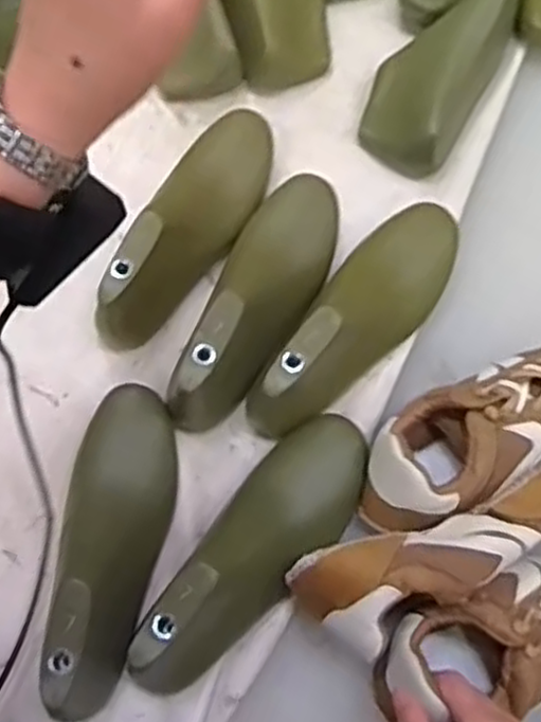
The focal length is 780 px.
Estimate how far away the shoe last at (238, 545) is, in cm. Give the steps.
Endpoints: (361, 432), (134, 682)
True span ≈ 23.6 cm
Apparent span = √((361 − 134)² + (682 − 432)²) = 338 px
Depth = focal length × true span / apparent span = 780 × 23.6 / 338 = 54.5 cm
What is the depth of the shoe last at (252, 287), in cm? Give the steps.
Endpoints: (319, 177), (192, 432)
True span ≈ 22.8 cm
Apparent span = √((319 − 192)² + (432 − 177)²) = 285 px
Depth = focal length × true span / apparent span = 780 × 22.8 / 285 = 62.4 cm
